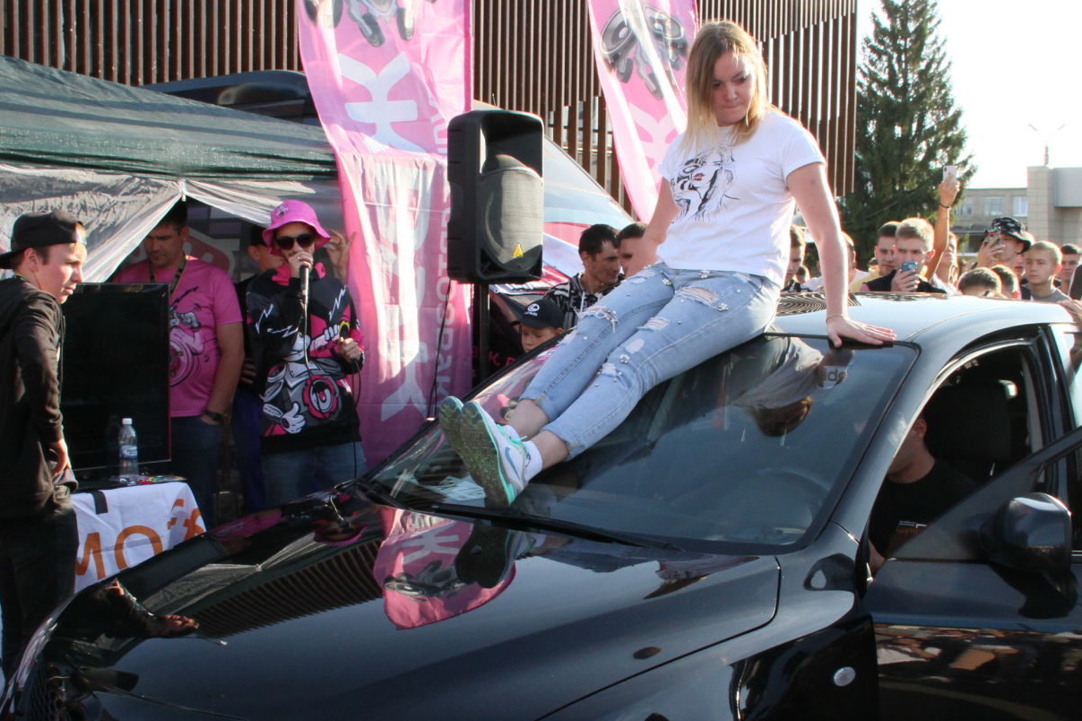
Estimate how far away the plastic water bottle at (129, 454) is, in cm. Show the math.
Edge pixels: (125, 417), (130, 482)
Physical span: about 28.1 cm
Span in pixels = sqrt((130 - 125)^2 + (482 - 417)^2) = 65 px
Focal length: about 1280 px
Depth = focal length * physical span / span in pixels = 1280 * 28.1 / 65 = 553.4 cm
